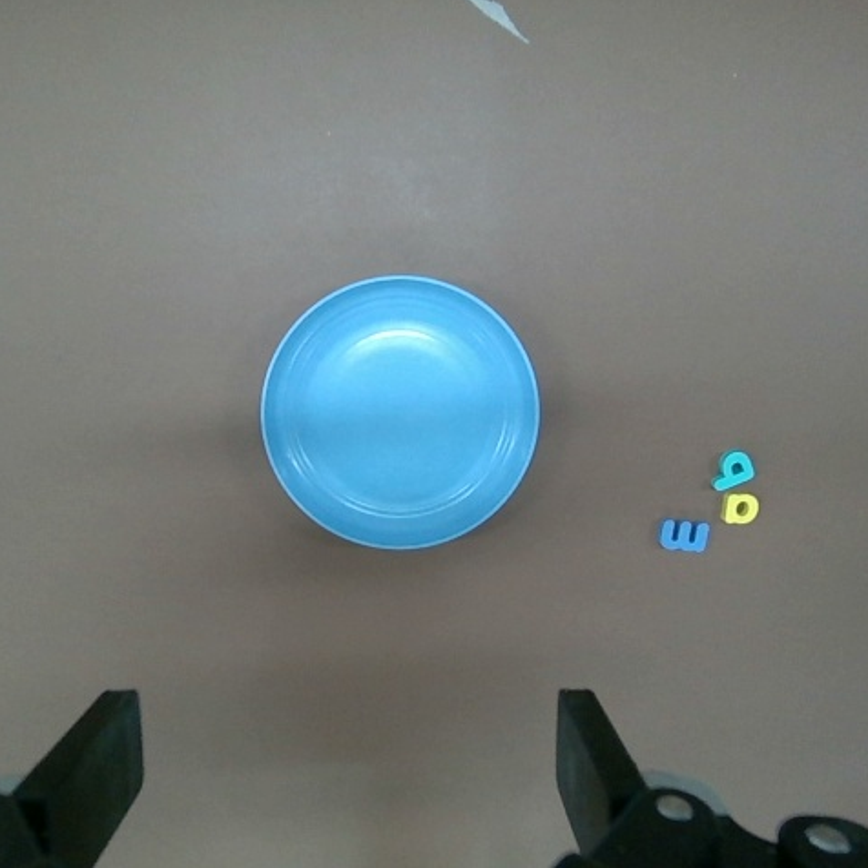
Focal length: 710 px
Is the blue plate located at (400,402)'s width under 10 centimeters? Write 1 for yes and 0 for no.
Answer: 0
